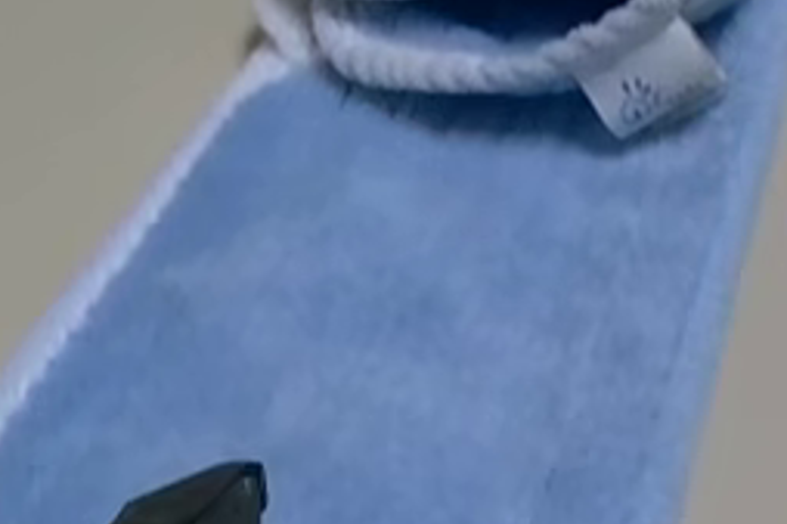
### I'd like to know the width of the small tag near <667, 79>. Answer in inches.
0.7in

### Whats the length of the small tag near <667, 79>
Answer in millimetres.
27mm

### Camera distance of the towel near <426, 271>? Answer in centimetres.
24.2cm

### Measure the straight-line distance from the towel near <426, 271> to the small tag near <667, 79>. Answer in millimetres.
71mm

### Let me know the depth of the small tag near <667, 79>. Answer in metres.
0.266m

